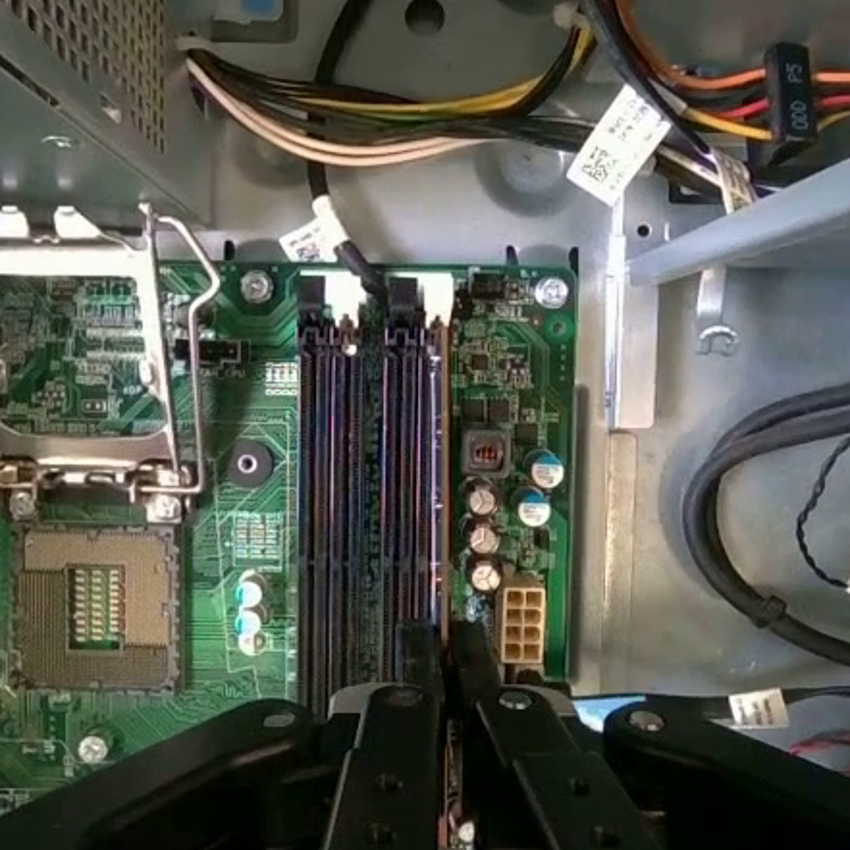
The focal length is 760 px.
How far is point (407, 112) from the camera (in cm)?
18.4
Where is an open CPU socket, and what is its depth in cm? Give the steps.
Position in the image: (91, 604)
Edge pixels: (16, 608), (178, 608)
Apparent span = 178 - 16 = 162 px
Physical span ~ 4.0 cm
Depth = focal length * physical span / apparent span = 760 * 4.0 / 162 = 18.8 cm
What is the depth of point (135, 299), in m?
0.19
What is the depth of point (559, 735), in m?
0.10
